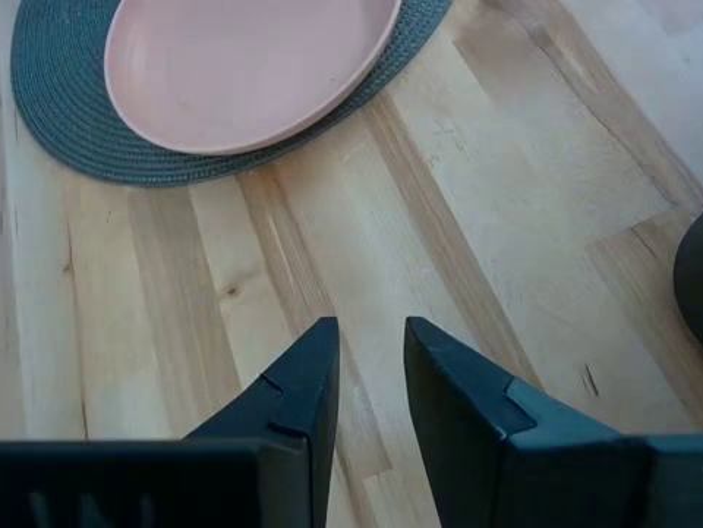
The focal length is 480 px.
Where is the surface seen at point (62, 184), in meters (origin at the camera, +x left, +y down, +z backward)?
(0.194, -0.054, -0.311)

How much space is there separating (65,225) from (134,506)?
31.9 cm

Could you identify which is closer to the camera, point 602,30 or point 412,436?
point 412,436

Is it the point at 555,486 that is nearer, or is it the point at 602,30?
the point at 555,486

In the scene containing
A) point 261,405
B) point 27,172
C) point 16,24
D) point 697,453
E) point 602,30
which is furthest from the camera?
point 16,24

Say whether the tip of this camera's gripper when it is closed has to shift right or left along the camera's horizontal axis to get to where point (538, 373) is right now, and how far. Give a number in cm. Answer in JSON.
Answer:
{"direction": "right", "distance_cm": 7.3}

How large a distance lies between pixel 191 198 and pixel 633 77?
0.795 feet

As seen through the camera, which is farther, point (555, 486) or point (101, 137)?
point (101, 137)

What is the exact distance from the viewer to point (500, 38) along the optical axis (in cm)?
25.6

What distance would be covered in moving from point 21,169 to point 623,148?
14.72 inches

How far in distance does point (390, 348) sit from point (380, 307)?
0.81 inches

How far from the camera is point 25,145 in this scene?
1.083 feet

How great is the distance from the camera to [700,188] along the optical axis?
210 millimetres

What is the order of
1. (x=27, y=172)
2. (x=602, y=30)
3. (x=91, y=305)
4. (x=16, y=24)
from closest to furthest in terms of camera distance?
1. (x=602, y=30)
2. (x=91, y=305)
3. (x=27, y=172)
4. (x=16, y=24)

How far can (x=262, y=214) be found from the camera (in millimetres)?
265

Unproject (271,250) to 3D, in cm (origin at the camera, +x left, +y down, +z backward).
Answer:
(4.4, -0.8, -25.8)

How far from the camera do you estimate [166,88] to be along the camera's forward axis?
0.29 meters

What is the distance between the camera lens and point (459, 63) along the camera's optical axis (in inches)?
10.16

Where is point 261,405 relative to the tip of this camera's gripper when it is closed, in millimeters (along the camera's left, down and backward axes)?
(20, 1, 43)

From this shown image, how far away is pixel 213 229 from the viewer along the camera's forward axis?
27.1 centimetres

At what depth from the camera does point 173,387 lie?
251 millimetres

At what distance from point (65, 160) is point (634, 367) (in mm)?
347

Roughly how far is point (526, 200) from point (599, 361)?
79mm

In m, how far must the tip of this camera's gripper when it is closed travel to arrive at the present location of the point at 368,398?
0.12

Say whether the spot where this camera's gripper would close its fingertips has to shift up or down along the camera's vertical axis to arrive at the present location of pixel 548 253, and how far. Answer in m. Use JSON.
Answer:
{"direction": "up", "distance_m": 0.023}

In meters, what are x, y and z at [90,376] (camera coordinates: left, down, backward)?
(0.150, 0.064, -0.266)

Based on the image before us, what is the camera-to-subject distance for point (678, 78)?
226mm
